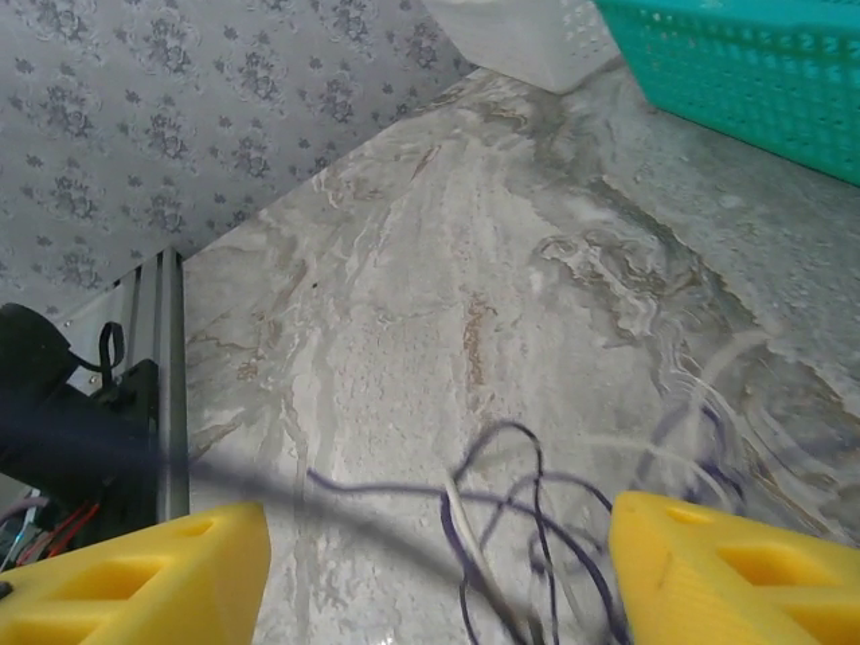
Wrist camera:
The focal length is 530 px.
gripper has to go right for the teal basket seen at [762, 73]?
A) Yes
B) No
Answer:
A
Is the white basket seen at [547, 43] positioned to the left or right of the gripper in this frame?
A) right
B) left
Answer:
A
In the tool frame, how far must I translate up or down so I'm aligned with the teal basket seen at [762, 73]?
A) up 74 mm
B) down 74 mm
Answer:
A
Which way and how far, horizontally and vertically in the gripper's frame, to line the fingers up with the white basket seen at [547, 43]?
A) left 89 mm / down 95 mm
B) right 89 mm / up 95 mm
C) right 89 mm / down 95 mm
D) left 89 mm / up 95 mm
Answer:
B
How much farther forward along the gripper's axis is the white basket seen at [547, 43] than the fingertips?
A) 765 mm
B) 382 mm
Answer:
B
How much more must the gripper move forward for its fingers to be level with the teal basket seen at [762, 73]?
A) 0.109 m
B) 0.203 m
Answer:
B
